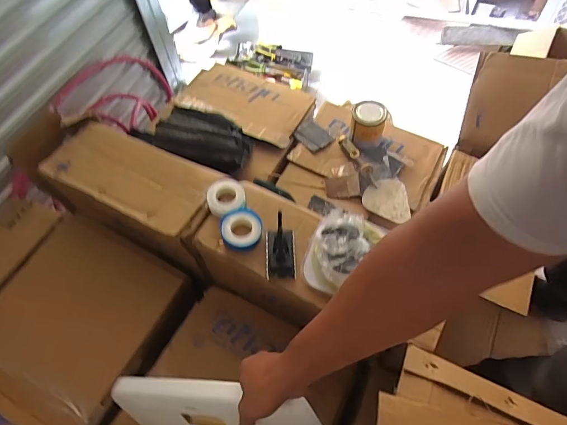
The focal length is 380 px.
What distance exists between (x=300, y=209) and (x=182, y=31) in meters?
1.520

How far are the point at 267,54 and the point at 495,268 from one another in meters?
1.589

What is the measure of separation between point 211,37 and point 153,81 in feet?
1.593

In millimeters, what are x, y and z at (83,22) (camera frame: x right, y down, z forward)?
(-632, -599, 1201)

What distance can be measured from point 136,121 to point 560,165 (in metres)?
1.339

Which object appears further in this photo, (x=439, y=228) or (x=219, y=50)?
(x=219, y=50)

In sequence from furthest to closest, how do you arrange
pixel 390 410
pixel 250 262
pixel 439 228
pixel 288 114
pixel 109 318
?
pixel 288 114 → pixel 109 318 → pixel 250 262 → pixel 390 410 → pixel 439 228

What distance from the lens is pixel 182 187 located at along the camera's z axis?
2.372 feet

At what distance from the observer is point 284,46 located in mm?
2428

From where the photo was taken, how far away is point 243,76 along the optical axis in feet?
3.610

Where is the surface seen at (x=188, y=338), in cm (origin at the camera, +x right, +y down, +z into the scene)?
(-18.9, 25.0, 75.5)

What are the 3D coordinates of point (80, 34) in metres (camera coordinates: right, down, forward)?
(-0.650, -0.568, 1.219)

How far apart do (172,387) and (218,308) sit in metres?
0.232

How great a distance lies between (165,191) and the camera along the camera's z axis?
720 mm

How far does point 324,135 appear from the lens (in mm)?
1004

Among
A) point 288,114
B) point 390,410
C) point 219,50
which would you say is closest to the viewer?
point 390,410

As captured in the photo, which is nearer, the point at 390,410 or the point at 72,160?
the point at 390,410

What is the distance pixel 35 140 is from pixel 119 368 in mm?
480

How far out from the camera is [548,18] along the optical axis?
168.0 centimetres

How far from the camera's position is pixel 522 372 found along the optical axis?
82.9 centimetres

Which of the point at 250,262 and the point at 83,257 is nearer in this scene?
the point at 250,262

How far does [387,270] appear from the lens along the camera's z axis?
13.71 inches

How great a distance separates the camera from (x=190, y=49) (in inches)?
72.51
